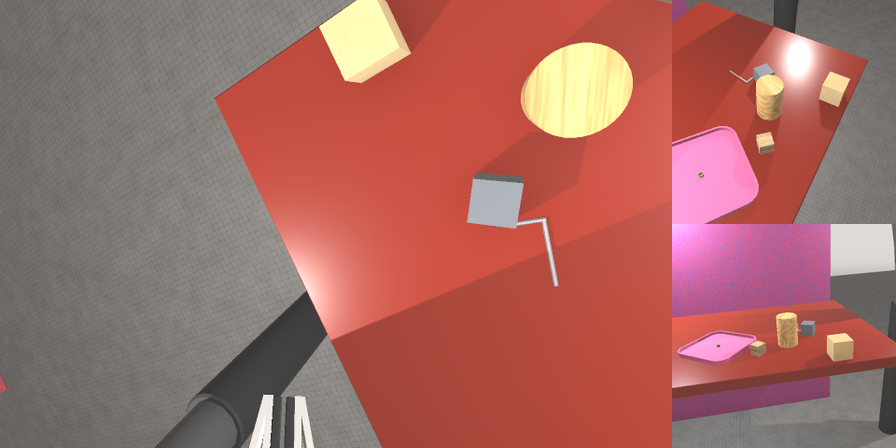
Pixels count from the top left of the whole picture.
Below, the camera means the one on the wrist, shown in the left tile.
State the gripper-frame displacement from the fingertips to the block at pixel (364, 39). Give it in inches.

Should be 2.1 inches right, 1.6 inches up and 12.7 inches forward.

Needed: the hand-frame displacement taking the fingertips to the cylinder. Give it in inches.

To get to the cylinder: 7.1 inches right, 1.0 inches up and 8.8 inches forward.

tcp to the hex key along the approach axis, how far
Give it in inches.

10.3 inches in the pointing direction.

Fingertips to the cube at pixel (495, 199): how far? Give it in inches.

Close to 12.4 inches.

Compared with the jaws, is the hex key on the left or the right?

right

